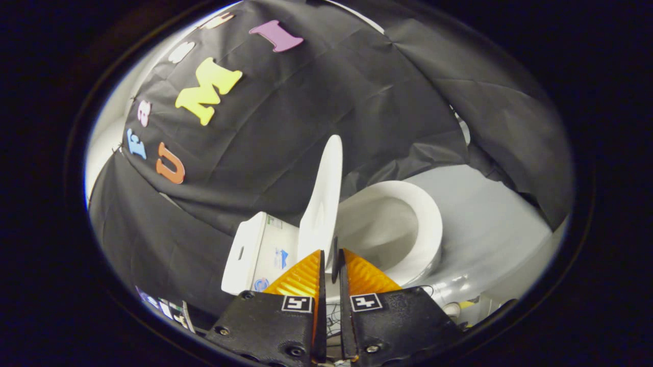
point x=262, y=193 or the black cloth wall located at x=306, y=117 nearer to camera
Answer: Of point x=262, y=193 and the black cloth wall located at x=306, y=117, nearest the camera position is the black cloth wall located at x=306, y=117.
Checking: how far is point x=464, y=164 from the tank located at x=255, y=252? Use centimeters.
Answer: Straight-line distance, point x=464, y=164 to the tank located at x=255, y=252: 98.9 cm.
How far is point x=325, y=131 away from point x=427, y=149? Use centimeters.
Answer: The real-world distance between point x=325, y=131 and point x=427, y=149 is approximately 58.6 cm.
